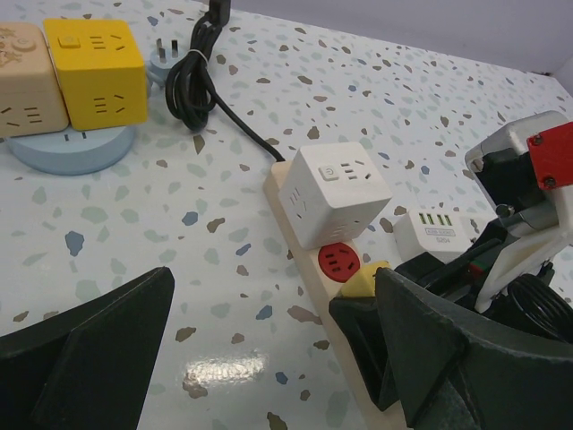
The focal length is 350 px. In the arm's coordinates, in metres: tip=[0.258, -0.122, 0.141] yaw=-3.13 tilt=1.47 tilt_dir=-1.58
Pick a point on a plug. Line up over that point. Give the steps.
Plug: at (164, 57)
Going straight down, the gripper lands at: (230, 355)
Offset right in the picture ≈ -0.105 m
Offset up in the picture ≈ 0.284 m
Picture right, in the arm's axes = (cos(yaw), sin(yaw)) = (cos(-3.13), sin(-3.13)) = (-1.000, -0.012)
Picture up, in the arm's axes = (-sin(yaw), cos(yaw)) = (0.012, -1.000)
Move = offset right * picture right + offset up * picture up = -0.105 * (-1.000, -0.012) + 0.284 * (0.012, -1.000) = (0.108, -0.283) m
Goal = tip + move = (0.258, -0.122) + (0.108, -0.283) = (0.366, -0.405) m
Length of the move = sqrt(0.108^2 + (-0.283)^2) = 0.303 m
Lined up before moving (within 0.02 m)? 0.303 >= 0.02, so no
